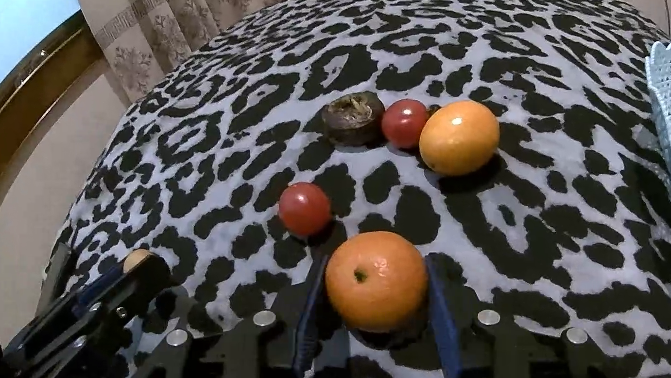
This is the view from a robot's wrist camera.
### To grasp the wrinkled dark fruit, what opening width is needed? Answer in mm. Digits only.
36

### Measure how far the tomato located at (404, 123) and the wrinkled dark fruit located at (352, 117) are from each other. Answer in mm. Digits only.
33

